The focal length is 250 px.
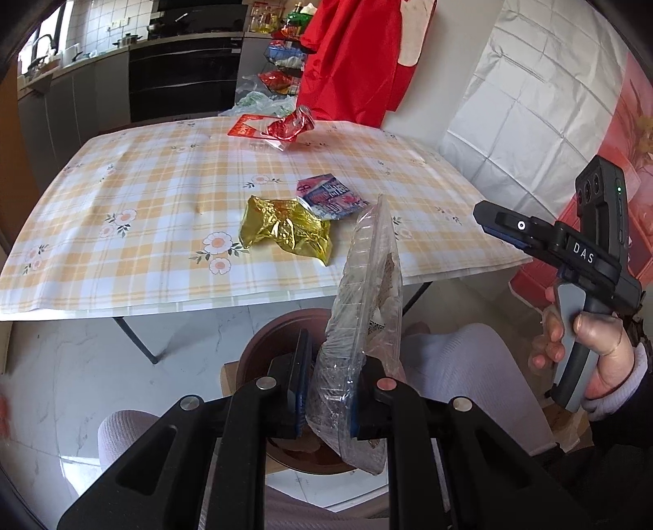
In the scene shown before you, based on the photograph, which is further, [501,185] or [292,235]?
[501,185]

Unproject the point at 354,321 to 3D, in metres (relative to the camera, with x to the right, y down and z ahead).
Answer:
(0.012, 0.020, 0.098)

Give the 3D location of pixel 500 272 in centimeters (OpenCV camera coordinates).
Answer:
(80.8, 0.8, 95.1)

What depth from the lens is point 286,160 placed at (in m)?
0.475

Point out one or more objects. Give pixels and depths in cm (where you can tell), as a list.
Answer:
- red wrapper (285, 126): 47.6 cm
- checked tablecloth (143, 195): 32.4 cm
- gold wrapper (285, 230): 31.3 cm
- clear plastic box (363, 309)

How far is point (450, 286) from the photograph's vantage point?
1.072m

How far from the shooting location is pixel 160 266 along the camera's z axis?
0.260 metres

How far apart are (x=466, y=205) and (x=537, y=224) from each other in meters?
0.525

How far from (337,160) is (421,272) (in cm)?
31.9

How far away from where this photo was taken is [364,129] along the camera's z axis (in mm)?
714

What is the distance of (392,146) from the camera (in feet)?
2.262

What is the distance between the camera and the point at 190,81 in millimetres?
1297

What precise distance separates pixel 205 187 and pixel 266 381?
0.382 meters

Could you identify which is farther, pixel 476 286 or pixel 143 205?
pixel 476 286

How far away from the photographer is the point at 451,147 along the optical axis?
846mm

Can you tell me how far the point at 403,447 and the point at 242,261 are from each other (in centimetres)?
28.0

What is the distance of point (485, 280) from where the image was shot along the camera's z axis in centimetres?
102.5

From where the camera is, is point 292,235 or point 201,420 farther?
point 292,235
